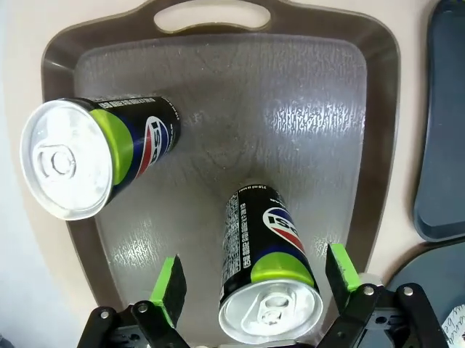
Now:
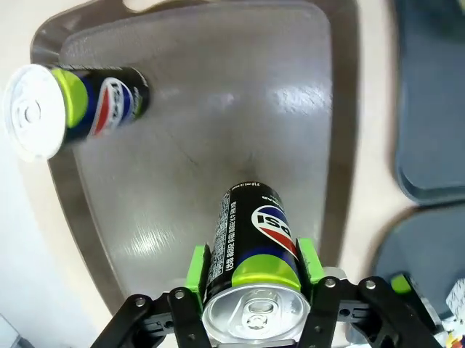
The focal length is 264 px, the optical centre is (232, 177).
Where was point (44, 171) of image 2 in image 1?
hidden
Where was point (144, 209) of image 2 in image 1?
[163, 244]
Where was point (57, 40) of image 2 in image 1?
[73, 55]
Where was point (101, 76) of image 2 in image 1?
[143, 117]
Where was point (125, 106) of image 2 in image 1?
[162, 147]
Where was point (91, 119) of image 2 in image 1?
[136, 171]
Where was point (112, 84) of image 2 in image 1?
[152, 124]
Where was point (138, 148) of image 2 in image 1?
[161, 182]
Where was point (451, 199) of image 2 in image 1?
[458, 233]
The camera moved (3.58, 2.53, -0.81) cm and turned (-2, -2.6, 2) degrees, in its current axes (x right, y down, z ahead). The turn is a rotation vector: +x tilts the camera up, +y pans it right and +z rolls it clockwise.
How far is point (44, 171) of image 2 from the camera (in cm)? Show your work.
In image 1: hidden, so can't triangulate
Depth ≈ 25.0 cm
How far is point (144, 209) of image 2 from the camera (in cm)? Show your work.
In image 1: (163, 244)
Lens distortion: small
Corrected for the turn = (163, 244) rotated by (2, 2.6, -2) degrees = (178, 236)
Shift in x = 178 - 144 = 34 px
Pixels from centre = 178 - 232 = -54 px
Depth = (focal length * move right - pixels from centre * move ahead) / shift = (264 * 3.58 - (-54) * (-0.81)) / 34 = (945.12 - 43.74) / 34 = 901.38 / 34 = 26.5 cm
